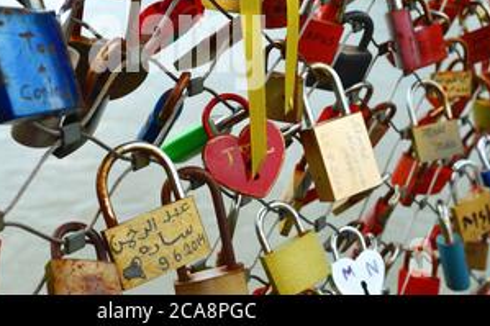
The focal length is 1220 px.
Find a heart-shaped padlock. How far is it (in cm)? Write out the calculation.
Pixel: (238, 154)
Edge pixels: (207, 107), (269, 192)
Size in the image = √((269 - 207)² + (192 - 107)²) = 105 px
True size ≈ 5.7 cm
Distance from the camera = focal length · true size / size in the image = 1220 · 5.7 / 105 = 66.2 cm
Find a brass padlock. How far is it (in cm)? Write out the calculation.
Pixel: (151, 228)
Edge pixels: (128, 144), (166, 272)
Size in the image = √((166 - 128)² + (272 - 144)²) = 134 px
True size ≈ 6.4 cm
Distance from the camera = focal length · true size / size in the image = 1220 · 6.4 / 134 = 58.3 cm
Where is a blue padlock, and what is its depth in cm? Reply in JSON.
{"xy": [15, 38], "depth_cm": 51.1}
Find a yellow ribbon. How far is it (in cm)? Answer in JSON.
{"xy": [253, 35], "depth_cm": 63.9}
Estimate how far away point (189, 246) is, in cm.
59.1
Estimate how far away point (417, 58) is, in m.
0.820
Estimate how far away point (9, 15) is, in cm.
51.4
